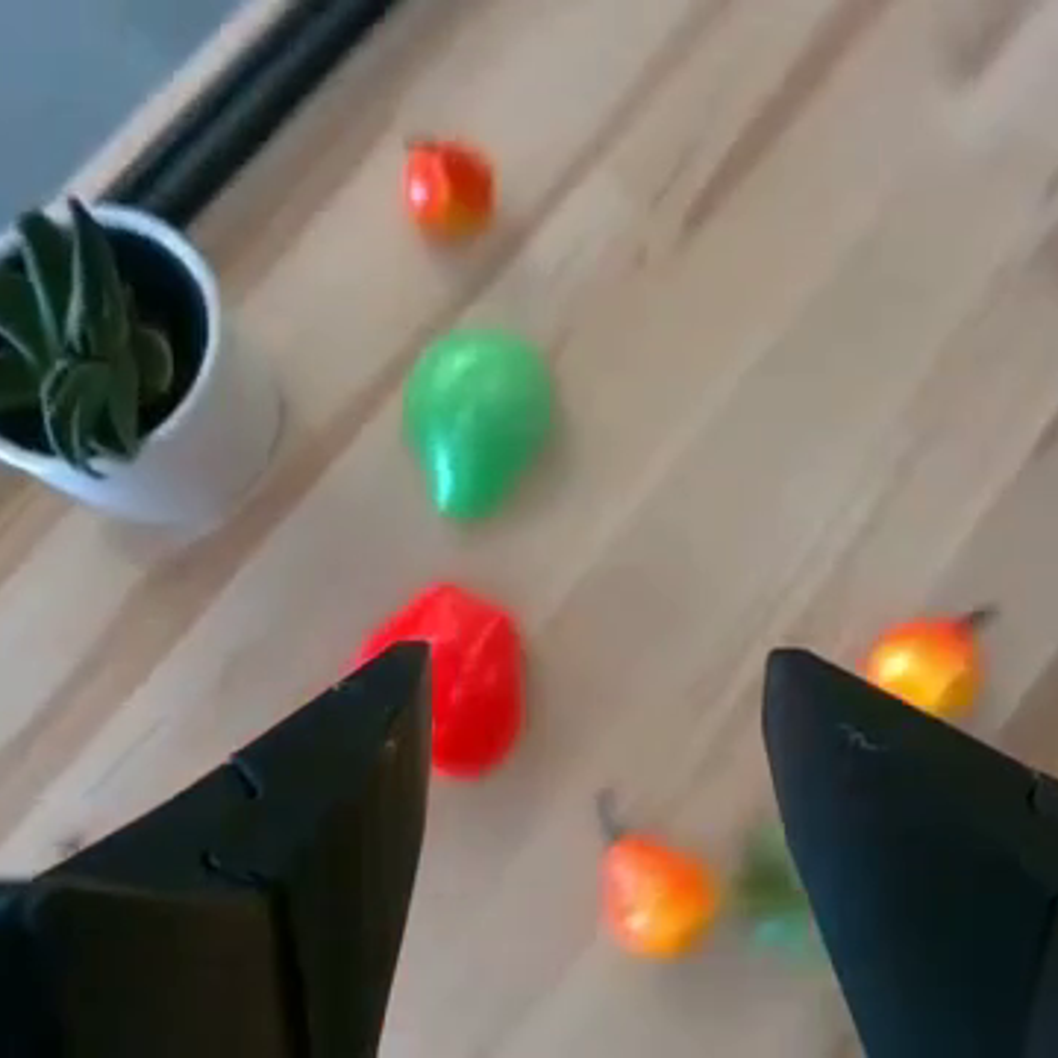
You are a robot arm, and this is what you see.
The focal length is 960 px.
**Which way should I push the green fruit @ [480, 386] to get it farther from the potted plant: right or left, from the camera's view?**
right

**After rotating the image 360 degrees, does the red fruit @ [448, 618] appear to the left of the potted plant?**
no

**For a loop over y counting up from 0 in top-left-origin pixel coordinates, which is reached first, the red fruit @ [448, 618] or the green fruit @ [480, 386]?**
the green fruit

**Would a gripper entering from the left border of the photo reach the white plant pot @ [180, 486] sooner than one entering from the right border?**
yes

